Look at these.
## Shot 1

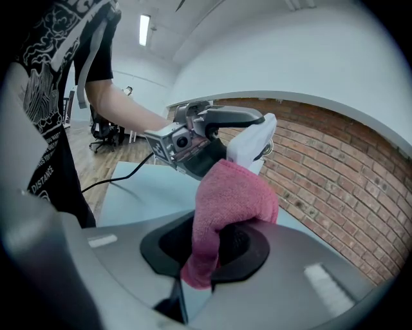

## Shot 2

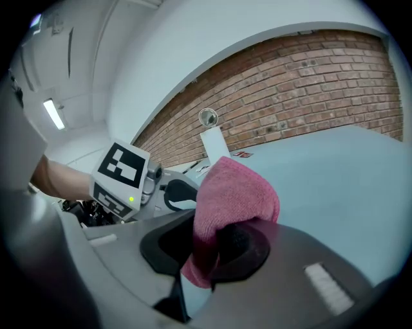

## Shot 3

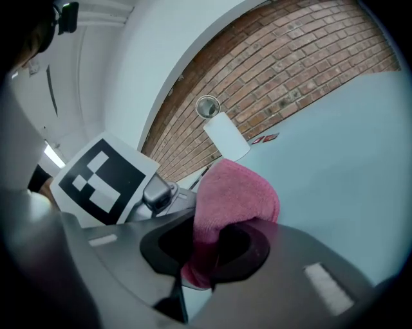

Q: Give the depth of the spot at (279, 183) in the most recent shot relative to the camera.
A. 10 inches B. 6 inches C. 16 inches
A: B
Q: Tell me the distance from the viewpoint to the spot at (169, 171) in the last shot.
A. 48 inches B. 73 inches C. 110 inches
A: A
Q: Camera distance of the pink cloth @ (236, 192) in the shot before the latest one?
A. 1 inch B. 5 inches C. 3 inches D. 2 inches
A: C
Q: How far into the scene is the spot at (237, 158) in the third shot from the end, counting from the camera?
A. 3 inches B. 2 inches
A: A
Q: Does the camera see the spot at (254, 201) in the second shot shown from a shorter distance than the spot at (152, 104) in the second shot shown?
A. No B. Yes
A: B
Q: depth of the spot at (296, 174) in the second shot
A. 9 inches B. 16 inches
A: A
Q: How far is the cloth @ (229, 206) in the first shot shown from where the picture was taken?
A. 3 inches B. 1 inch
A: A
